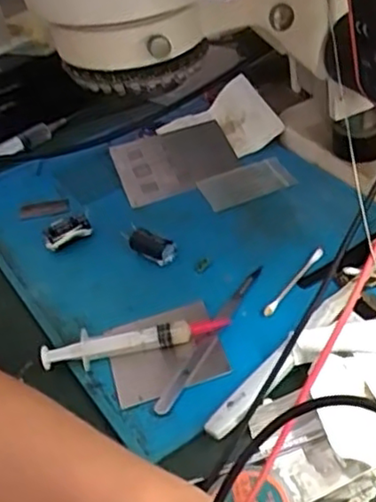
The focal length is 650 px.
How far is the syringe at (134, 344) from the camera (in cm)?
40.7
